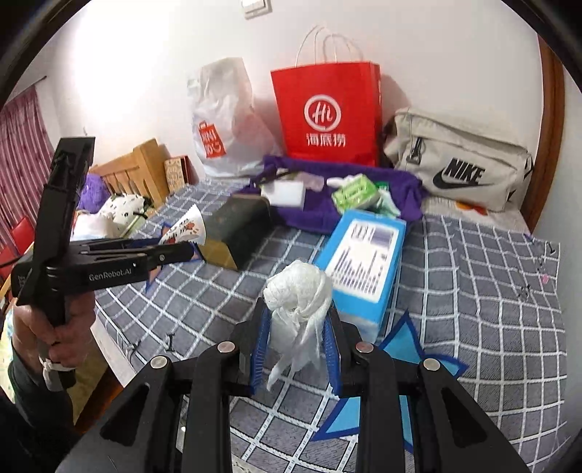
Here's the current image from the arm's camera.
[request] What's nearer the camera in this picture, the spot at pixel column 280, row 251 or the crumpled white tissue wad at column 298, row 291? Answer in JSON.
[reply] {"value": "crumpled white tissue wad at column 298, row 291"}
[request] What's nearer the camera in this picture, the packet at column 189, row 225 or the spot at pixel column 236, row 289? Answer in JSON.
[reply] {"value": "packet at column 189, row 225"}
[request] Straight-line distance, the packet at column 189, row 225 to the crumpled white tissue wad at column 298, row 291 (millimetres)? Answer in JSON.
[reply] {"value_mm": 160}
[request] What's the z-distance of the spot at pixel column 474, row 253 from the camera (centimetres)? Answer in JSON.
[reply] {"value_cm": 28.4}
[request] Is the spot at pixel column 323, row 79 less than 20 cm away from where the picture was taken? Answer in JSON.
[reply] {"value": false}
